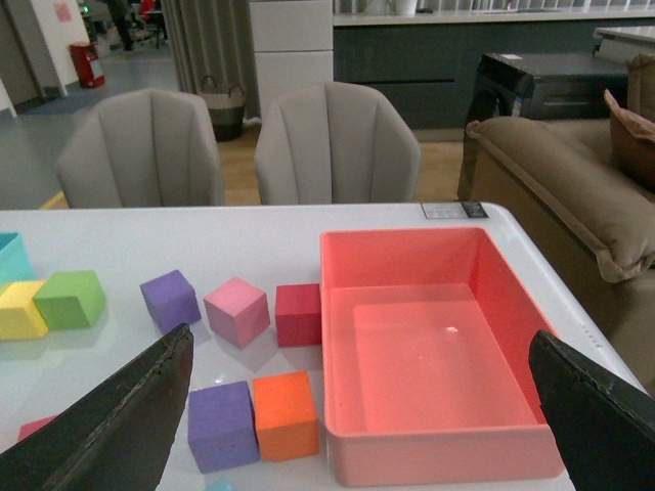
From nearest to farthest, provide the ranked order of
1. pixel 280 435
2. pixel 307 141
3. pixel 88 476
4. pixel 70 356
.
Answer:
pixel 88 476 < pixel 280 435 < pixel 70 356 < pixel 307 141

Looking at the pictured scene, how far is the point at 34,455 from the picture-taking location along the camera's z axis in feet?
0.200

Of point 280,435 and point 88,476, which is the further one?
point 280,435

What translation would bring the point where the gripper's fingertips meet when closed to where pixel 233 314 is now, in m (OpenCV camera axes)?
(-0.125, 0.058, 0.409)

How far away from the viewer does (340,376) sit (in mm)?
492

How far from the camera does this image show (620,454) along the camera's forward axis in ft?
0.237

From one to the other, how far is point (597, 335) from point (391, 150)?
58.7 centimetres

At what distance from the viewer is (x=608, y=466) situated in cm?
7.5

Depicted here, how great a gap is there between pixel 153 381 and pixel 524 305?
0.474 m

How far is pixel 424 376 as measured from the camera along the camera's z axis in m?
0.485

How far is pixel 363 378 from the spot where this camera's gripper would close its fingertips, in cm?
41.0

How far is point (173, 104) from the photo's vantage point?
98.3cm

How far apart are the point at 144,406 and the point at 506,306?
1.666ft

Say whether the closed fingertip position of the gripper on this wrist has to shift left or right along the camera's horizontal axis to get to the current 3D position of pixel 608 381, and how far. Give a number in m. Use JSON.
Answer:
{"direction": "right", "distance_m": 0.047}

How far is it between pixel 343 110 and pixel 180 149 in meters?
0.408

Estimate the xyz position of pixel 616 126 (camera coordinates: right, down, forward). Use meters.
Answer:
(0.797, -0.343, 1.114)

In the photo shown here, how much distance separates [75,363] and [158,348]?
21.09 inches

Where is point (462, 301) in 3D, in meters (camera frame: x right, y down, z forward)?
(0.194, 0.074, 0.590)

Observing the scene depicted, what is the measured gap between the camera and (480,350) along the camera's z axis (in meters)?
0.515

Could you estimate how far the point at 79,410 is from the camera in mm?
70

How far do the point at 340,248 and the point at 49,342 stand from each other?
0.417 m

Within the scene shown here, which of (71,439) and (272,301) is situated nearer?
(71,439)

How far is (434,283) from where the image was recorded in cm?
62.2

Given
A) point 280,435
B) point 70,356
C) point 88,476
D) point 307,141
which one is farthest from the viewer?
point 307,141

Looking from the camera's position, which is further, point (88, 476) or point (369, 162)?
point (369, 162)

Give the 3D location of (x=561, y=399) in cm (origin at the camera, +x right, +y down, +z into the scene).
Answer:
(5.0, 3.2, 8.7)

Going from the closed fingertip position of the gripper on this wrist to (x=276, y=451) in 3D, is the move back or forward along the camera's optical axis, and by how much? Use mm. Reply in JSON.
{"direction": "forward", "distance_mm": 303}
